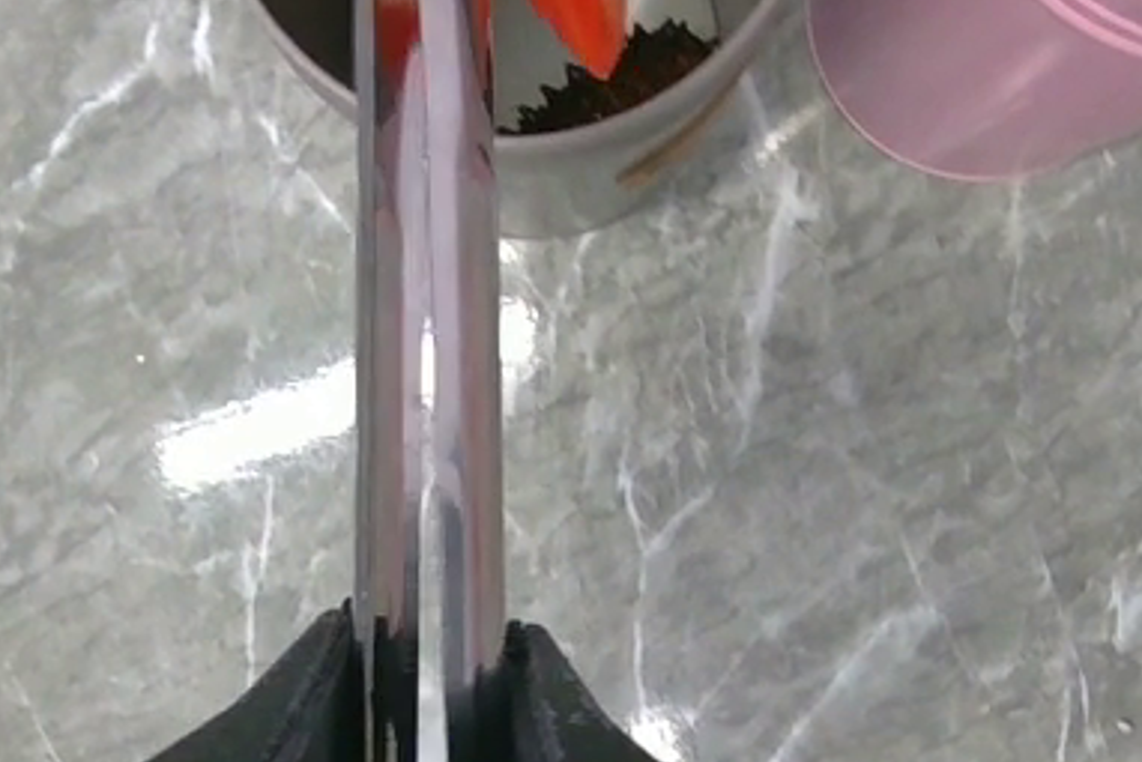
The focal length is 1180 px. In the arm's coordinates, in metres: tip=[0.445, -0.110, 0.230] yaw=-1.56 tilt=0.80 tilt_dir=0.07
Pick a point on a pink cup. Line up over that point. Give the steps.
Pink cup: pixel (1005, 49)
Going straight down, the gripper lands at: (515, 505)
Error right in the picture ≈ 0.103 m
Error up in the picture ≈ 0.104 m
Picture right, in the arm's axes = (cos(yaw), sin(yaw)) = (cos(-1.56), sin(-1.56)) = (0.011, -1.000)
Picture up, in the arm's axes = (-sin(yaw), cos(yaw)) = (1.000, 0.011)
Move = error right · picture right + error up · picture up = 0.103 · (0.011, -1.000) + 0.104 · (1.000, 0.011) = (0.105, -0.102) m
Goal = tip + move = (0.445, -0.110) + (0.105, -0.102) = (0.550, -0.212) m
Length of the move = √(0.105² + (-0.102)²) = 0.146 m
Lined up before the move (within 0.02 m)? 0.146 ≥ 0.02, so no
